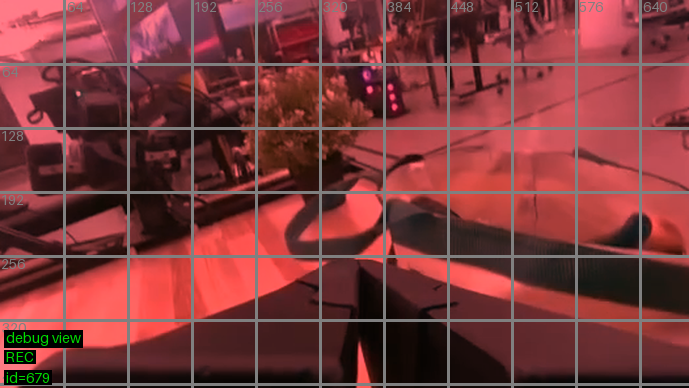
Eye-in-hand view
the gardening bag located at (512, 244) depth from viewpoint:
0.168 m.
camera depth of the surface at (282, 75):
0.612 m.
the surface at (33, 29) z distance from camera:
4.552 m.
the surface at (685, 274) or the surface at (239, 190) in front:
The surface at (685, 274).
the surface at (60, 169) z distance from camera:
0.504 m.
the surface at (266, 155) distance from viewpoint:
0.597 m.
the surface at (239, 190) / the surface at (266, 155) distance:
0.270 m.
